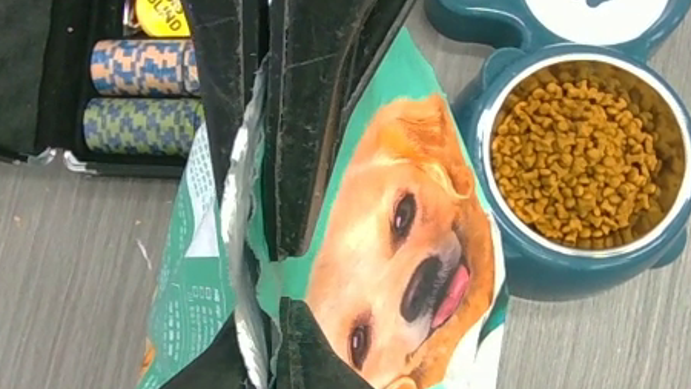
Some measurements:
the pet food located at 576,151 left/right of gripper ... right
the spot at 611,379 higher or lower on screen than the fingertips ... lower
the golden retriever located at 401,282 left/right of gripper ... right
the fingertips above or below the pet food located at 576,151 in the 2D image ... below
